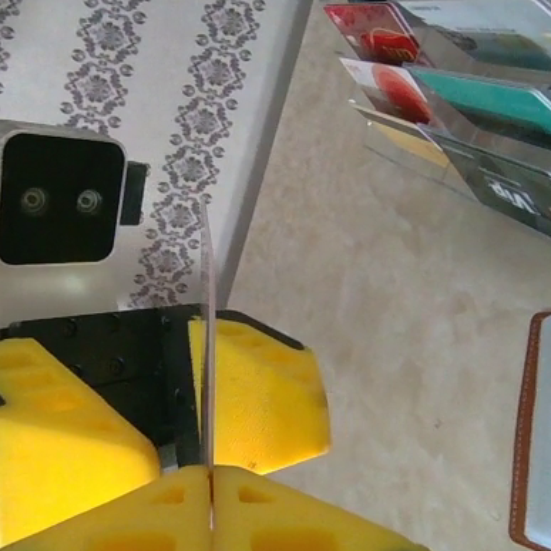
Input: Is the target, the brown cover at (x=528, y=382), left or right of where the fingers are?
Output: right
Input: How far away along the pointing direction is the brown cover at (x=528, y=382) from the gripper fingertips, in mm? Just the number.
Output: 140
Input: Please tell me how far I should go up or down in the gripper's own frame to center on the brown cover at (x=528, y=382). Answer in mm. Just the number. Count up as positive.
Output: -78
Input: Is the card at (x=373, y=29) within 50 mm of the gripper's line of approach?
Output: No
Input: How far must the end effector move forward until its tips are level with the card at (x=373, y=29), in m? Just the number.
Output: 0.269
